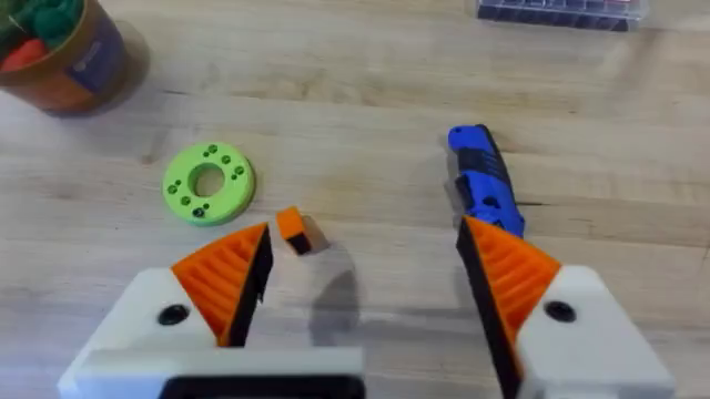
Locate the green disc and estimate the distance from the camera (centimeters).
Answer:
[209, 182], 43.2 centimeters

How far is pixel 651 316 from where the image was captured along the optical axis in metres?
0.404

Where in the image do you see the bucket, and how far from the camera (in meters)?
(67, 67), 0.387 meters

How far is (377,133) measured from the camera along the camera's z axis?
457 mm

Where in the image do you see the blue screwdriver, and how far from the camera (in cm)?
[482, 190], 40.1 cm

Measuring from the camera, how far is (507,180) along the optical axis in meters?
0.408

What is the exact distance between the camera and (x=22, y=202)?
0.426 metres

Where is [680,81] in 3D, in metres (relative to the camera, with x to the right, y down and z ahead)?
(0.383, -0.134, 0.483)

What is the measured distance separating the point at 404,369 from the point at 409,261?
103mm

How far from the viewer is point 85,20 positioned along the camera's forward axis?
0.383 m

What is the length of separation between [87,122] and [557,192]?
52.7 centimetres

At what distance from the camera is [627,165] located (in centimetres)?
45.0

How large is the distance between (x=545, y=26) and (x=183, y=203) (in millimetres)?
474

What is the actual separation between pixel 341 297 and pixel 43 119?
0.388 metres

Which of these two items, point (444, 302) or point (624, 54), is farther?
point (624, 54)

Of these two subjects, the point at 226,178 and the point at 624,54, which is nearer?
the point at 226,178

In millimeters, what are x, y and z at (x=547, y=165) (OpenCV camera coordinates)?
(208, -31, 449)

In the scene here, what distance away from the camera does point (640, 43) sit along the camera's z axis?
49.8 centimetres

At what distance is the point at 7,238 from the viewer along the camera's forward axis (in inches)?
16.30

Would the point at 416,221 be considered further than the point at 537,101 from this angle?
No
